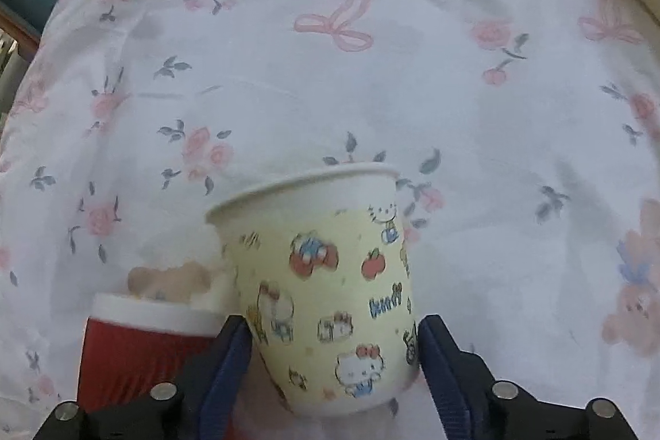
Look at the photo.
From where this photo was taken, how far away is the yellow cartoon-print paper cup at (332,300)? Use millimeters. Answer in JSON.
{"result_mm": 96}
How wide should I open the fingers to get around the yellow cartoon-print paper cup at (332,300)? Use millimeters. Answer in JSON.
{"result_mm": 52}
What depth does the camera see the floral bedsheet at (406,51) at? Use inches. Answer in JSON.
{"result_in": 6.2}
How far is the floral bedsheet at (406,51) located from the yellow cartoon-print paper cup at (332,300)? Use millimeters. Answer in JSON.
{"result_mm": 131}
